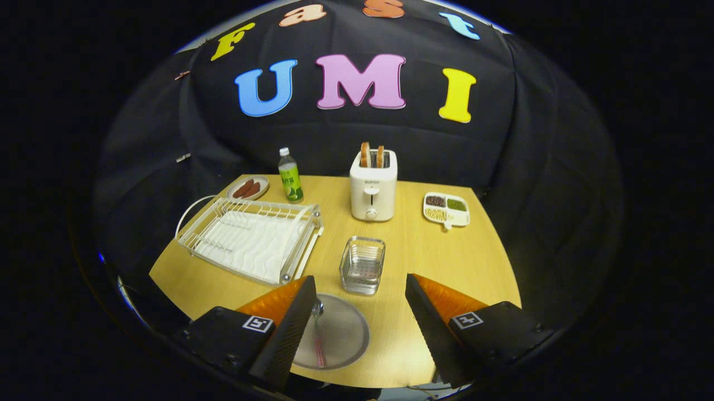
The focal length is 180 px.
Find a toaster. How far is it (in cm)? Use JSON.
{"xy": [372, 181], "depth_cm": 42.9}
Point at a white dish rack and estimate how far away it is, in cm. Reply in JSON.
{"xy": [251, 235], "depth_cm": 44.7}
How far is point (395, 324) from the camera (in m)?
0.262
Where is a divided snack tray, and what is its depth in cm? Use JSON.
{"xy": [444, 208], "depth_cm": 53.1}
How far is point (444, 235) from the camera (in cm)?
45.2
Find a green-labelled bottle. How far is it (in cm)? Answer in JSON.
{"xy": [288, 165], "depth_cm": 50.3}
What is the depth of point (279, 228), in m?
0.474
